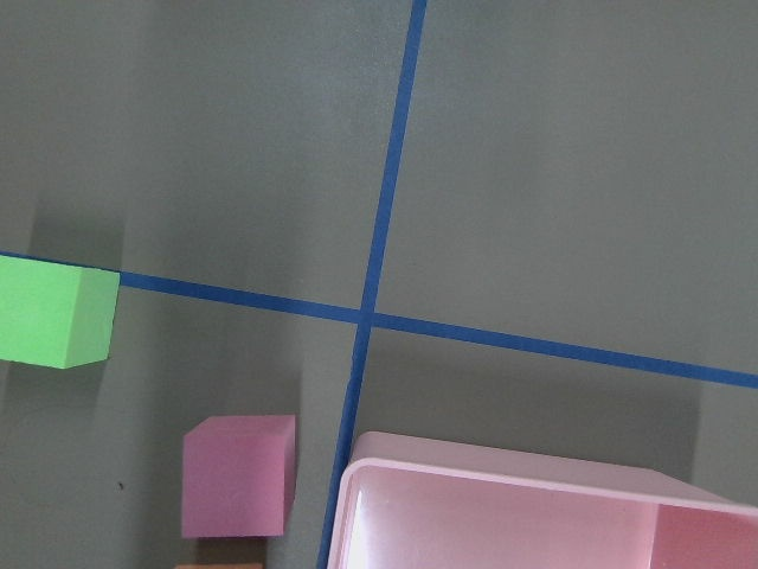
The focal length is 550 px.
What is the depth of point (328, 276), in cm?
39.1
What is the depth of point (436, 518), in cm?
39.1
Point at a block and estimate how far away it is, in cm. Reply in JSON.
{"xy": [238, 479], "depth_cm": 31.9}
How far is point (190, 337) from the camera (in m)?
0.39
